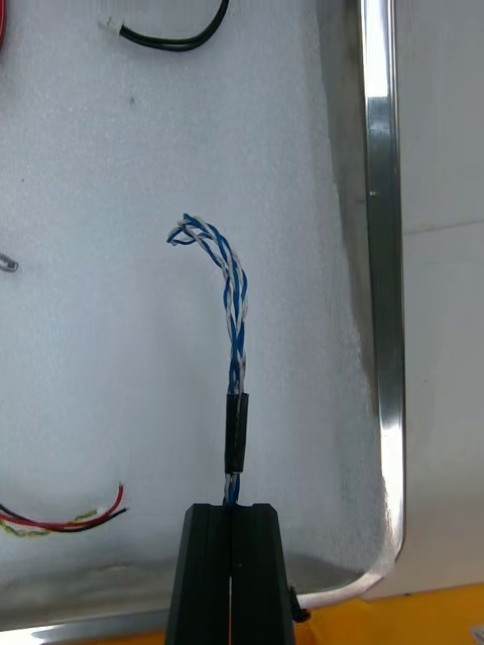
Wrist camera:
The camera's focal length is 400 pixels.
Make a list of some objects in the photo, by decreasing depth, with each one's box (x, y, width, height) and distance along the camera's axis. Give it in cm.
black cable: [0, 504, 128, 29]; 19.6 cm
red and black wire: [0, 485, 128, 48]; 19.5 cm
metal tray: [0, 0, 404, 645]; 14.9 cm
black cable: [119, 0, 110, 51]; 14.2 cm

